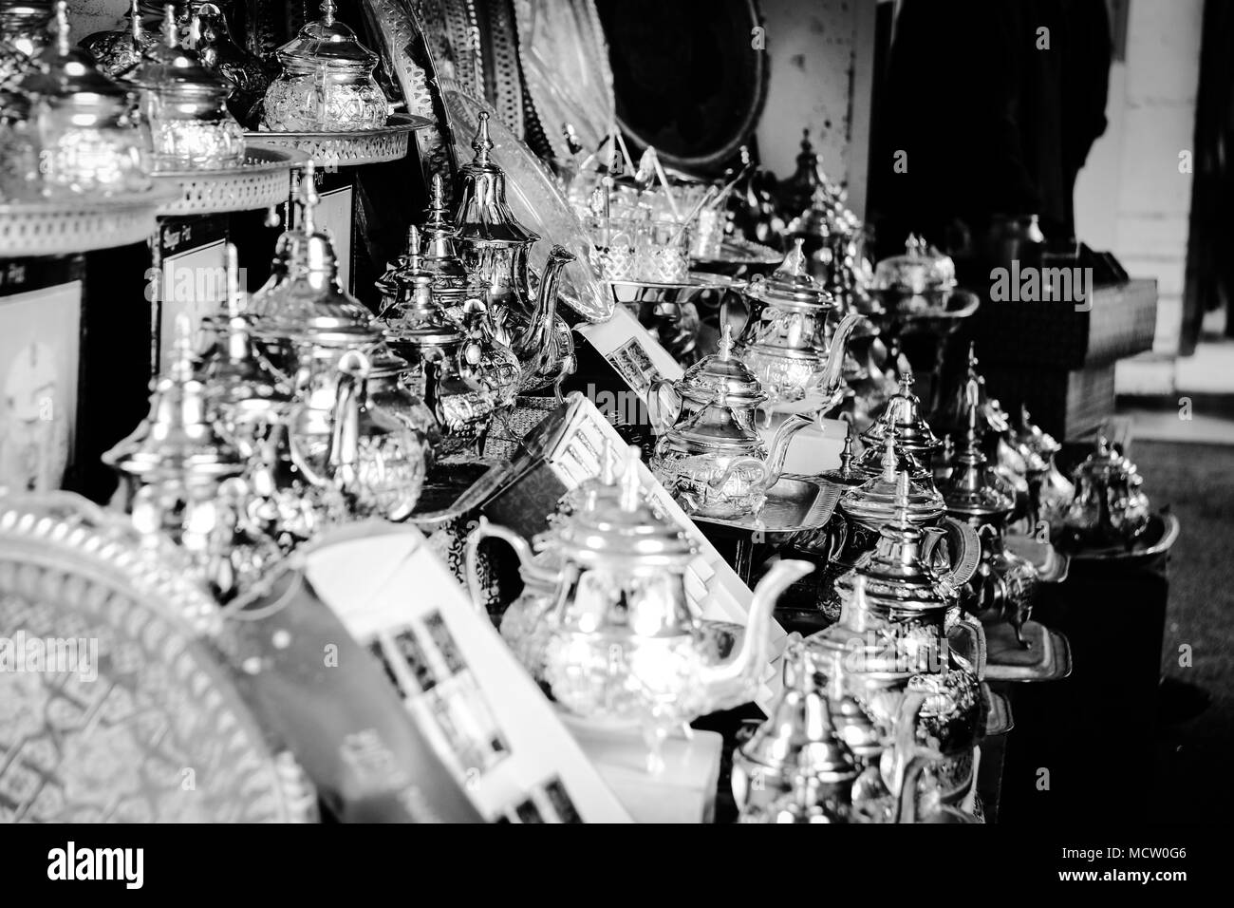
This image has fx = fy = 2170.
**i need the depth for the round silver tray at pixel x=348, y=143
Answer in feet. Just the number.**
6.9

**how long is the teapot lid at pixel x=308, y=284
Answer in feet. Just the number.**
0.4

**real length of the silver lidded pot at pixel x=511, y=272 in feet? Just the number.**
1.0

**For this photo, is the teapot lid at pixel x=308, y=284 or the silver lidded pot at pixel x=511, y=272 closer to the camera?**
teapot lid

